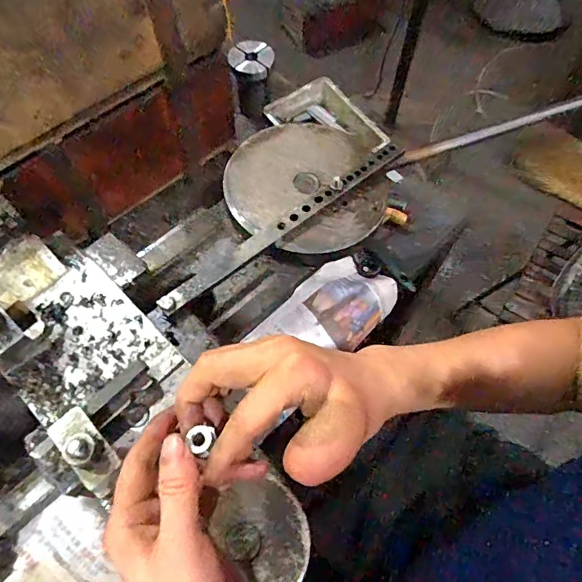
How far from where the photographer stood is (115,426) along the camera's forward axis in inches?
14.21

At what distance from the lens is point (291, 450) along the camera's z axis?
0.824 ft

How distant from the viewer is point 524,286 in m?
0.745

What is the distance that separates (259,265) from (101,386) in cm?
22.5

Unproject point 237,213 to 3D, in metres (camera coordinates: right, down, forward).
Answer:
(-0.059, -0.086, 0.520)

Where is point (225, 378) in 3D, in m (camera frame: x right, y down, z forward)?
(-0.037, 0.050, 0.264)

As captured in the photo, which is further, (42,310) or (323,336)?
(323,336)

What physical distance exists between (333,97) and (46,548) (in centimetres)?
71.8

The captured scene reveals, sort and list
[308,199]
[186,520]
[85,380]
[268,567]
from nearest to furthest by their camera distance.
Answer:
[186,520]
[268,567]
[85,380]
[308,199]

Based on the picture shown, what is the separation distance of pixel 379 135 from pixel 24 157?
1.581ft

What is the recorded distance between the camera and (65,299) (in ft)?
1.333

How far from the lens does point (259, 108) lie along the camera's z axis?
29.26 inches

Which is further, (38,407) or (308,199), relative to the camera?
(308,199)

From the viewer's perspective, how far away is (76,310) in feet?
1.319

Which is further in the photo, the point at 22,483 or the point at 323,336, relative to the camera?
the point at 323,336

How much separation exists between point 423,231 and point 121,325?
46.4 cm

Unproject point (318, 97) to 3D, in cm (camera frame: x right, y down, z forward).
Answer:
(4.5, -31.5, 76.5)

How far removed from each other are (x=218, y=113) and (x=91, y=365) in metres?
0.459

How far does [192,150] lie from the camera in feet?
2.323

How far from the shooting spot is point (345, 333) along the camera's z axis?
0.588 m

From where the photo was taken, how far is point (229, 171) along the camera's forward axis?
1.785ft

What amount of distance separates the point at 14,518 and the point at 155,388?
0.183 metres

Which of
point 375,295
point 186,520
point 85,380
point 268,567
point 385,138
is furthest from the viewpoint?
point 385,138
